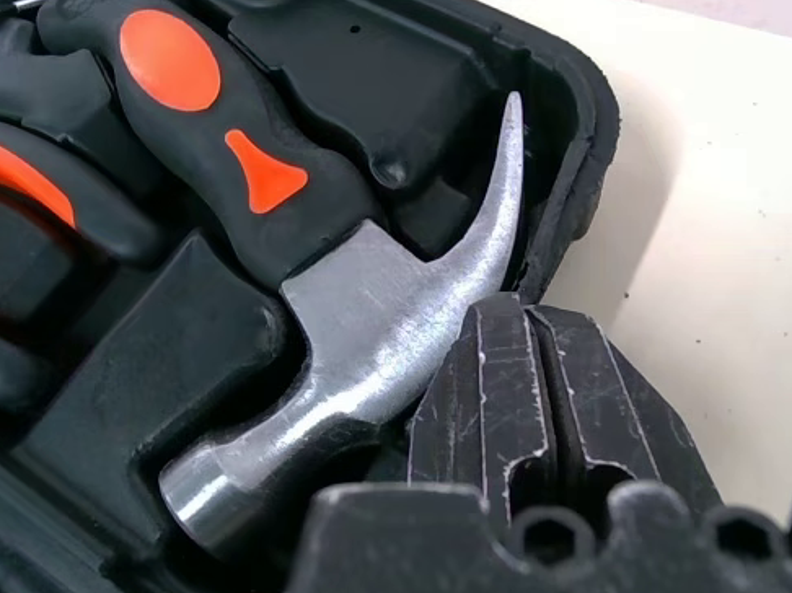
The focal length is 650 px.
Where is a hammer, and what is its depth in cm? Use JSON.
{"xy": [378, 311], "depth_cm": 11.5}
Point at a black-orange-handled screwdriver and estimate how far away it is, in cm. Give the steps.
Position in the image: (287, 197)
Edges: (156, 155), (254, 67)
Size in pixels = sqrt((254 - 156)**2 + (155 - 67)**2) = 132 px
Real size ~ 2.5 cm
Distance = focal length * real size / size in pixels = 650 * 2.5 / 132 = 12.3 cm
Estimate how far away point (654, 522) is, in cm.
5.8
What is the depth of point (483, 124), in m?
0.140
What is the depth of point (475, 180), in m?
0.141
